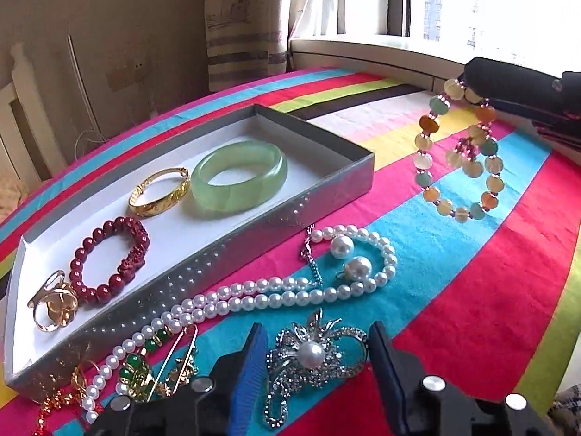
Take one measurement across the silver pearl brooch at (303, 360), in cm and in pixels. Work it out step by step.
Real size: about 3.2 cm
Edge pixels: (282, 329), (321, 387)
Apparent size = sqrt((321 - 282)^2 + (387 - 329)^2) = 70 px
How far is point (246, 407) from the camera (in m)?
0.08
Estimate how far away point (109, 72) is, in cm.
63.5
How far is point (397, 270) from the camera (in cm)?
16.1
